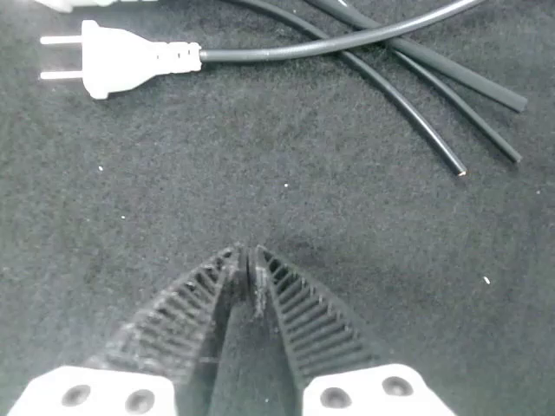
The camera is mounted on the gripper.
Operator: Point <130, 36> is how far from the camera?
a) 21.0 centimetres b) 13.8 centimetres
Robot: b
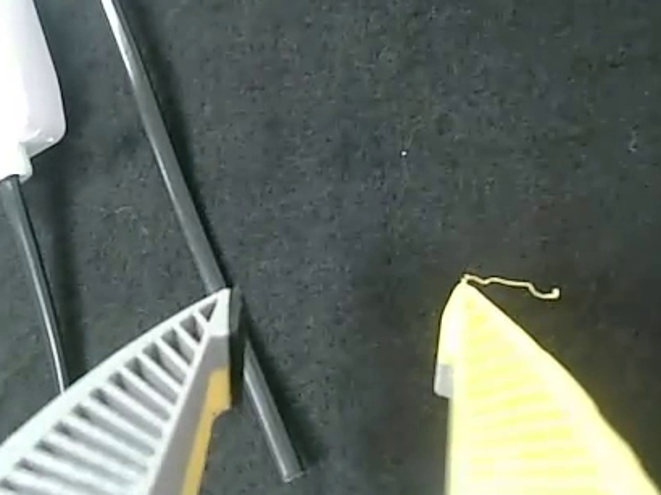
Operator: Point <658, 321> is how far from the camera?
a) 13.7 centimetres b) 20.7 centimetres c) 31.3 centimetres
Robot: a
